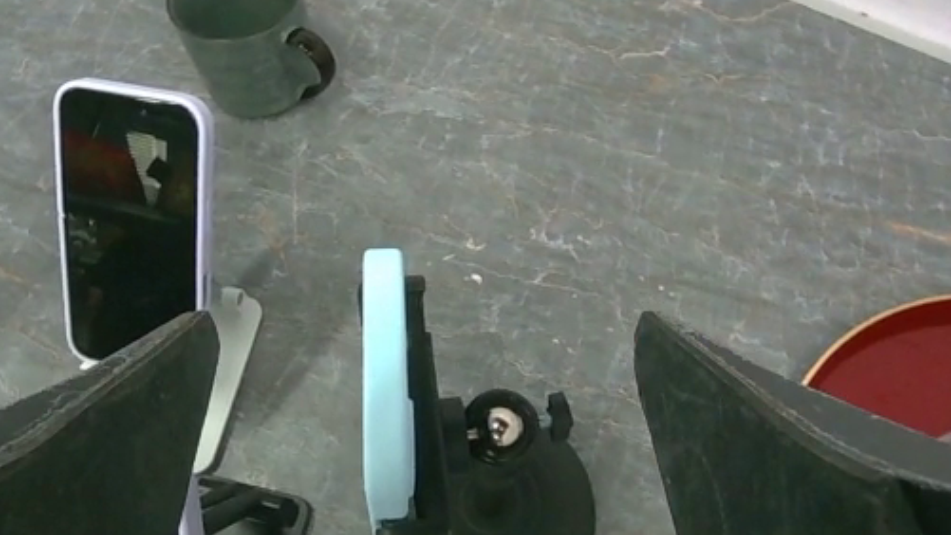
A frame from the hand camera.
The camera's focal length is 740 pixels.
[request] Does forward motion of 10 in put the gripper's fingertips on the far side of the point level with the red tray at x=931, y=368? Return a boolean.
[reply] True
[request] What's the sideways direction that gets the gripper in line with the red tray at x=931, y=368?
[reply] right
